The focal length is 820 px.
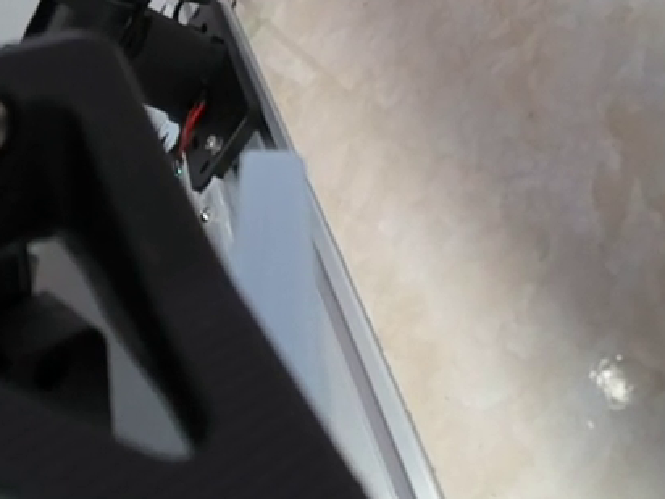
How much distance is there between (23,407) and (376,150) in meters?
0.33

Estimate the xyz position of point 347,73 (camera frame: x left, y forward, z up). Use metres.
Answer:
(-0.009, 0.432, 0.093)

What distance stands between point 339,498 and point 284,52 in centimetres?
46.2

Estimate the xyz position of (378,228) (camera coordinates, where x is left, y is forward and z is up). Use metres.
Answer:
(-0.020, 0.364, 0.009)

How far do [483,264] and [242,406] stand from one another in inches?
9.56

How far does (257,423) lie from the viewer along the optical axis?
6.8cm

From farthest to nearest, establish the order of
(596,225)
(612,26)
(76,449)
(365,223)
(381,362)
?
(365,223) → (381,362) → (612,26) → (596,225) → (76,449)

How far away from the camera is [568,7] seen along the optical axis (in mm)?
309

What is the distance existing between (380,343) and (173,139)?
0.33 meters

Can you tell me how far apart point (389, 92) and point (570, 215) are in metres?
0.14

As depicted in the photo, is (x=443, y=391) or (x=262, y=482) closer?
(x=262, y=482)

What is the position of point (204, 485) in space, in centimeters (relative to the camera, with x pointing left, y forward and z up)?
(1.0, 6.2, -1.8)

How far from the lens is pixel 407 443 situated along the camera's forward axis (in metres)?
0.30

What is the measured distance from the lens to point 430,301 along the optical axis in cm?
32.1

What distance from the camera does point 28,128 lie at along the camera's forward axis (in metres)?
0.09

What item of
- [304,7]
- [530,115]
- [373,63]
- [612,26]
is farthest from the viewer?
[304,7]

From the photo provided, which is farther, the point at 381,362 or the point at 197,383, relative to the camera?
the point at 381,362

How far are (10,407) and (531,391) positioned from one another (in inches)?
8.88

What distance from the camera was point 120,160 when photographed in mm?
89

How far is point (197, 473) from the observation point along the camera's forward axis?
0.06 m

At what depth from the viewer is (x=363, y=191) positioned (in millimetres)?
383

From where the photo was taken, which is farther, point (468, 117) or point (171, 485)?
point (468, 117)

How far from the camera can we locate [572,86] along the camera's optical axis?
0.29m
